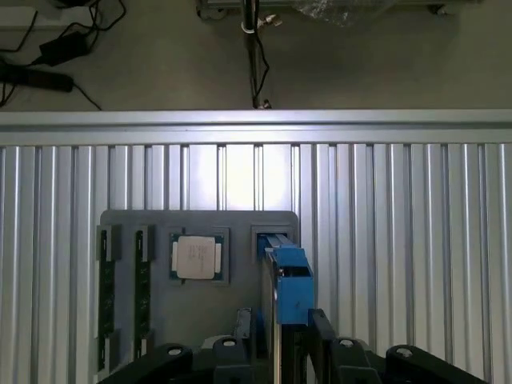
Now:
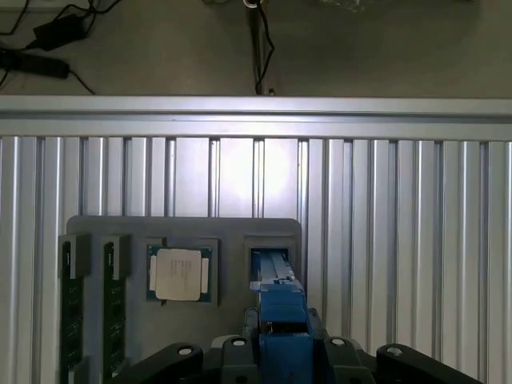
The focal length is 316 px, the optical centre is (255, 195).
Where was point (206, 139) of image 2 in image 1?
[214, 146]
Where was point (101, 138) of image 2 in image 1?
[128, 146]
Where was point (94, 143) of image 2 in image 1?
[122, 150]
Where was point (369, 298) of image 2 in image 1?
[352, 274]
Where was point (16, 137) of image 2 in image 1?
[53, 146]
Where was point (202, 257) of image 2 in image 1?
[216, 242]
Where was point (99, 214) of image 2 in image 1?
[125, 208]
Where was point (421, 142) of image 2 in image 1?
[392, 145]
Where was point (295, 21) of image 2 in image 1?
[287, 36]
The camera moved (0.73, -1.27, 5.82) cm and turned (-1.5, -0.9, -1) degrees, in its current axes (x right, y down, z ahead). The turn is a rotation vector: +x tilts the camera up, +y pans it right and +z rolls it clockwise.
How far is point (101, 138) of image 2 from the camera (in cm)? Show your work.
In image 1: (128, 146)
Lens distortion: small
Corrected for the turn = (128, 146) rotated by (1.5, 0.9, 1) degrees = (134, 136)
Shift in x = 134 − 101 = 33 px
Pixels from centre = 134 − 255 = -121 px
Depth = (focal length × move right − pixels from centre × move ahead) ÷ shift = (316 × 0.73 − (-121) × 5.82) ÷ 33 = (230.68 − (-704.22)) ÷ 33 = 934.9 ÷ 33 = 28.3 cm
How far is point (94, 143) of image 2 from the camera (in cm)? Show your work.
In image 1: (122, 150)
Lens distortion: small
Corrected for the turn = (122, 150) rotated by (1.5, 0.9, 1) degrees = (128, 140)
Shift in x = 128 − 94 = 34 px
Pixels from centre = 128 − 255 = -127 px
Depth = (focal length × move right − pixels from centre × move ahead) ÷ shift = (316 × 0.73 − (-127) × 5.82) ÷ 34 = (230.68 − (-739.14)) ÷ 34 = 969.82 ÷ 34 = 28.5 cm
